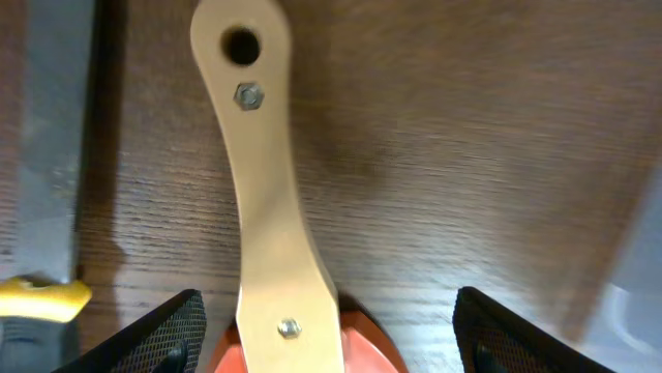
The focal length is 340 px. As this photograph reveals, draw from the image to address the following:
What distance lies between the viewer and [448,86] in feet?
0.35

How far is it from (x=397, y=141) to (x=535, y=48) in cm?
5.2

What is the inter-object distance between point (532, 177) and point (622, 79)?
42 mm

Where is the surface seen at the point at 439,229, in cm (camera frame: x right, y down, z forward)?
(3.9, 1.5, 12.2)

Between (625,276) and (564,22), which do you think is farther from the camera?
(625,276)

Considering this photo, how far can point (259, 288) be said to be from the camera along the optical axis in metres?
0.10

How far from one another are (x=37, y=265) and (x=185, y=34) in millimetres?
84

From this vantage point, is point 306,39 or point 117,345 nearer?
point 117,345

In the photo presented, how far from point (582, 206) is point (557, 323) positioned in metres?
0.05

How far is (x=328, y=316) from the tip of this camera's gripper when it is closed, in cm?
1.4

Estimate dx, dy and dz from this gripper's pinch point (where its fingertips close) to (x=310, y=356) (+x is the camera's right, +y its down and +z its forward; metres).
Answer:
(-0.006, 0.023, 0.016)

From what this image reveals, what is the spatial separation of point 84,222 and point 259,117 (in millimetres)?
73

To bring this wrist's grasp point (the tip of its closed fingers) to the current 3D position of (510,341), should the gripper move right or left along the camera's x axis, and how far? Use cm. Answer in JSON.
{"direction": "right", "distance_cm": 3.7}

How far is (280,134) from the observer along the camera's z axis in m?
0.09

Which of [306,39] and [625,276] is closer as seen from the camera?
[306,39]

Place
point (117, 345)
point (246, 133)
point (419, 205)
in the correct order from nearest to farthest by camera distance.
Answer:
point (117, 345) → point (246, 133) → point (419, 205)

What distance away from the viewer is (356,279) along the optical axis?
125mm

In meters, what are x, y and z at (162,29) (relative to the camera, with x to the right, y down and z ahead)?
(-0.049, -0.046, 0.096)

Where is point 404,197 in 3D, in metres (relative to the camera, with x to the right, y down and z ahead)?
(0.025, 0.003, 0.117)

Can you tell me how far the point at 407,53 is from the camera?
10.3cm

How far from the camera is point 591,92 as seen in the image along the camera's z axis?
111mm

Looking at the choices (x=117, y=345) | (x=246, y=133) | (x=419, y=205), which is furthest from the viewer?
(x=419, y=205)

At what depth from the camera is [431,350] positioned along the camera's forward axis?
0.14 metres

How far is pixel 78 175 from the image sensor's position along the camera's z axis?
0.10 m

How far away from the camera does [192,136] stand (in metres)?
0.11

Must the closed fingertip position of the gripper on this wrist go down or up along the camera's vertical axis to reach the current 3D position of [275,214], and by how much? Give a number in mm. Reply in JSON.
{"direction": "up", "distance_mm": 26}

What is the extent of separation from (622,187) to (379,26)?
0.11 m
